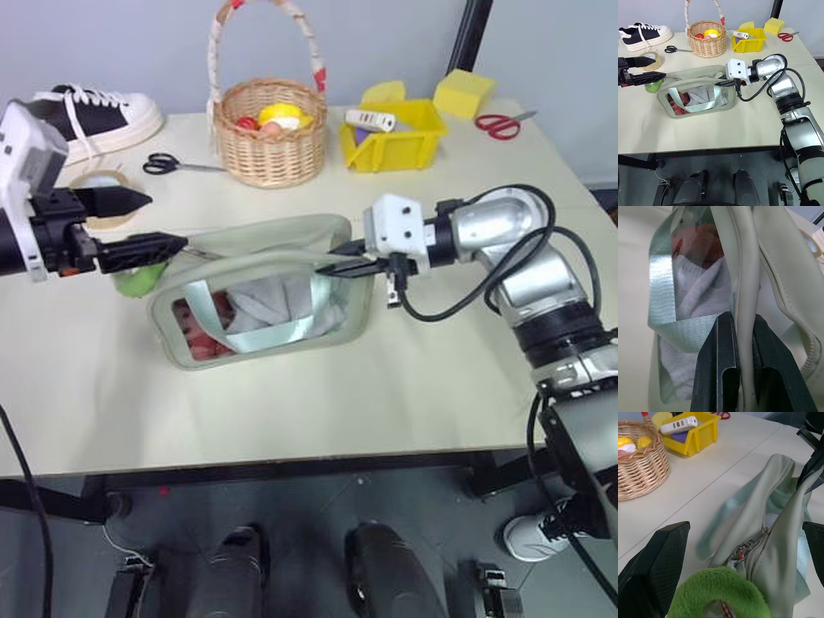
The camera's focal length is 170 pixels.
The keychain located at column 721, row 592 appears at a camera distance of 8.6 cm.
The segment joining the spot at pixel column 647, row 502 and the keychain located at column 721, row 592 has a length of 35.3 cm.
The distance separating the spot at pixel column 637, row 564 and the spot at pixel column 673, row 534 is roughly 2.1 cm.
